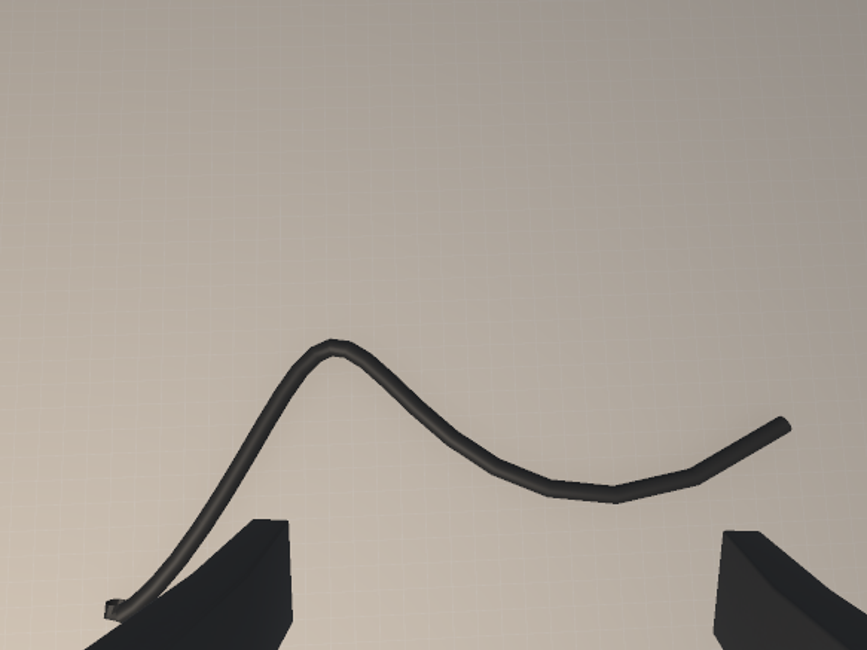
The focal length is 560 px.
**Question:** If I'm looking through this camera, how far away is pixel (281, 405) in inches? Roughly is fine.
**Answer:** 8 inches.

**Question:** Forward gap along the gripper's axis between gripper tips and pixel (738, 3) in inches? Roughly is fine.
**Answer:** 6 inches.

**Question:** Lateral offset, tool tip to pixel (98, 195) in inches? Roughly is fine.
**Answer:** Left: 6 inches.

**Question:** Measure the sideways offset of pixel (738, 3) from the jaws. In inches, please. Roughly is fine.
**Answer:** Right: 4 inches.

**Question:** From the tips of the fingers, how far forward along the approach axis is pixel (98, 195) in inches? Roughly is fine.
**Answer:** 5 inches.

